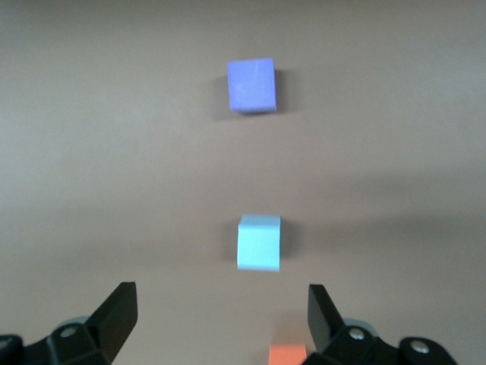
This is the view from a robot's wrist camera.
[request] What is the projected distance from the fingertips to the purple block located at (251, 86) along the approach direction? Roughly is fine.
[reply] 24 centimetres
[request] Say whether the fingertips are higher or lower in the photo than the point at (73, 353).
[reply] higher
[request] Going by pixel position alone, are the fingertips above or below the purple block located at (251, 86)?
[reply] below
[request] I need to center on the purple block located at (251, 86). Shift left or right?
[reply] right
